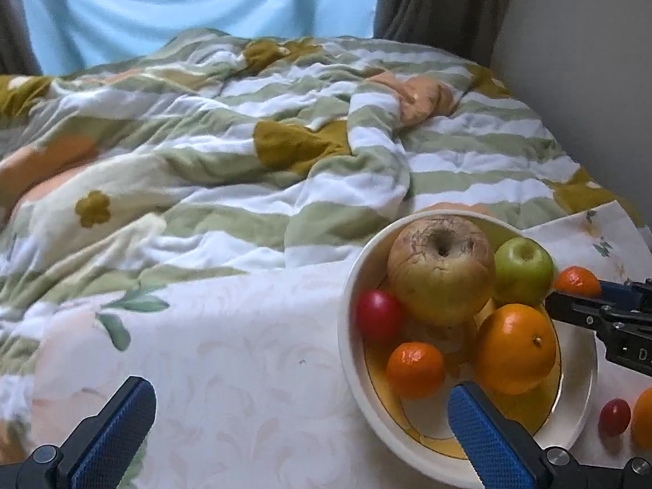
If the image were mirrored left-to-right, which side would the green apple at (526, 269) be on relative to the small red fruit at (379, 311), right or left?
a. right b. left

b. left

If someone behind the camera can't find the green apple, should I say check to the right or left of the small red fruit at (379, 311)?
a. left b. right

b. right

